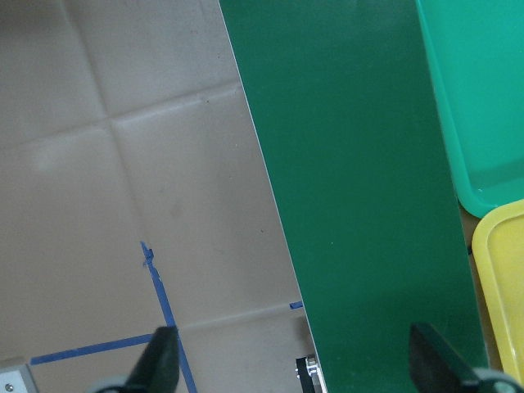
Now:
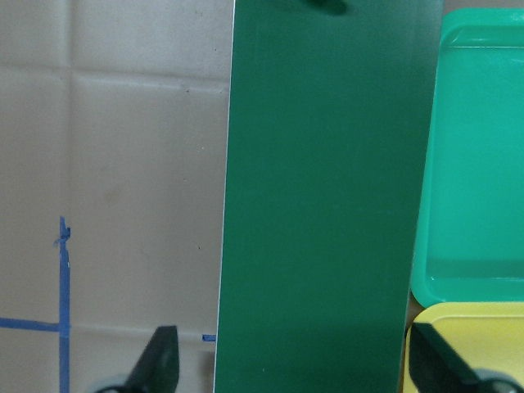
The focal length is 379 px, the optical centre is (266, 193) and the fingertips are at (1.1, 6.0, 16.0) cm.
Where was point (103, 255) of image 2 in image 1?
[185, 262]
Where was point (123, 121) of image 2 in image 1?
[164, 146]
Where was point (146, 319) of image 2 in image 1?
[237, 305]
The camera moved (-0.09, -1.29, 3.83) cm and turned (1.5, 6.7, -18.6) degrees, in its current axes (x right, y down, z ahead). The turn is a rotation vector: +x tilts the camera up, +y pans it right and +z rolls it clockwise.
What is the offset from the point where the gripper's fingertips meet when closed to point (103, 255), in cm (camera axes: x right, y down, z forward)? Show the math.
In image 1: (185, 262)
Lens distortion: small
Without the rotation = (185, 262) rotated by (-1.5, -6.7, 18.6) degrees = (117, 237)
Shift in y = 237 − 255 = -18 px
Pixels from centre = 237 − 193 = 44 px
Depth = (focal length × move down − pixels from centre × move ahead) / shift = (379 × (-1.29) − 44 × 3.83) / (-18) = (-488.91 − 168.52) / (-18) = -657.43 / (-18) = 36.5 cm
Right of the camera = (x − centre x) × depth / focal length = (103 − 266) × 36.5 / 379 = -15.7 cm
Down from the camera = (y − centre y) × depth / focal length = (255 − 193) × 36.5 / 379 = 6.0 cm
Offset = (right, down, depth) − fingertips = (-15.7, 6.0, 36.5) − (1.1, 6.0, 16.0) = (-16.8, 0.0, 20.5) cm
If I closed now, would that point be between the fingertips? no
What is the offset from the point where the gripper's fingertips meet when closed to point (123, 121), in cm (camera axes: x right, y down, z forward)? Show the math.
In image 1: (164, 146)
Lens distortion: small, but the shift is too small to rely on once the turn is undone
Depth ≈ 34.9 cm
Right of the camera = (x − centre x) × depth / focal length = (123 − 266) × 34.9 / 379 = -13.2 cm
Down from the camera = (y − centre y) × depth / focal length = (121 − 193) × 34.9 / 379 = -6.6 cm
Offset = (right, down, depth) − fingertips = (-13.2, -6.6, 34.9) − (1.1, 6.0, 16.0) = (-14.3, -12.6, 18.9) cm
If I closed now, would that point be between the fingertips? no
